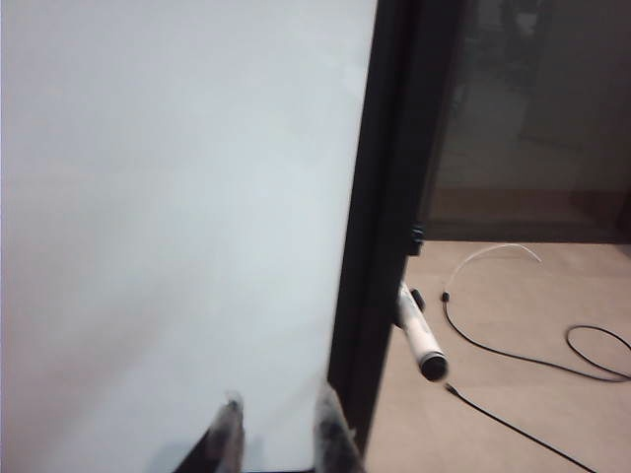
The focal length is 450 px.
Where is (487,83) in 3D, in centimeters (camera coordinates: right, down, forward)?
(68.9, -62.9, 186.6)

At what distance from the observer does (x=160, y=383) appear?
30.7 cm

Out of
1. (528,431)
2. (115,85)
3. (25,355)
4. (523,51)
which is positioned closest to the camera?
(115,85)

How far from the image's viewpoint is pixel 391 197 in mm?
242

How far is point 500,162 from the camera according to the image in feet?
6.750

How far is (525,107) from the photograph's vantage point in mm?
1940

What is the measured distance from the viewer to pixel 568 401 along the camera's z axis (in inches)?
53.16

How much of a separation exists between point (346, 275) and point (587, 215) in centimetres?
238.5

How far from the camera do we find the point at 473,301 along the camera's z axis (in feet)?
5.905

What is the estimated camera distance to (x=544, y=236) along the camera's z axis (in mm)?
2296

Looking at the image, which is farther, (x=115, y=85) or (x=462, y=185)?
(x=462, y=185)

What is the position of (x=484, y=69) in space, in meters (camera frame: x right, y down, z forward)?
(0.666, -0.675, 1.836)

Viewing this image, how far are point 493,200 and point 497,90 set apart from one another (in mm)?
524

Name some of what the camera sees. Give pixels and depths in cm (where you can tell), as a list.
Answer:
- whiteboard (178, 197): 24.5 cm
- pen (421, 341): 25.2 cm
- floor cable (551, 364)

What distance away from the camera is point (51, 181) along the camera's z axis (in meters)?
0.235

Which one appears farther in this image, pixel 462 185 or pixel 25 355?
pixel 462 185

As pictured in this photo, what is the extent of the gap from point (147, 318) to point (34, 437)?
13.9 cm

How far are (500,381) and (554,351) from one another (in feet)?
0.976
